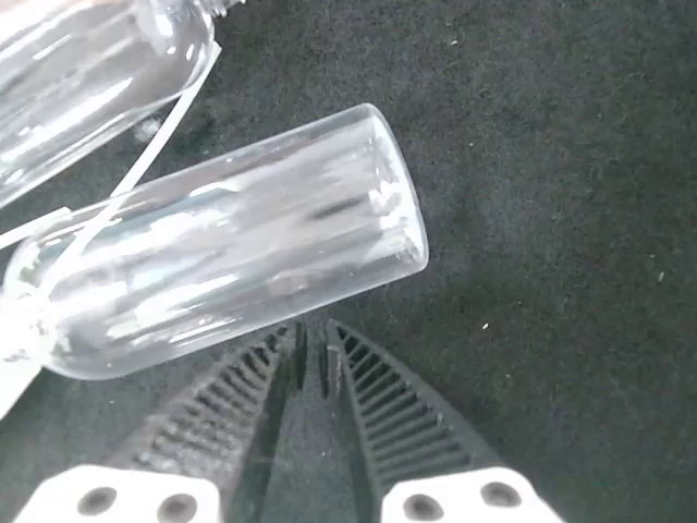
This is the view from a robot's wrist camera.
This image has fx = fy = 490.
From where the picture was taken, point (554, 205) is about 0.13 metres away.
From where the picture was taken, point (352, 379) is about 0.11 metres away.
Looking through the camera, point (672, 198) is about 0.13 metres away.
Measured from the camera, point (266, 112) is 0.14 metres away.
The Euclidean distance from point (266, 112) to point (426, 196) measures 0.05 metres.
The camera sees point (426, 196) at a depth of 0.14 metres.
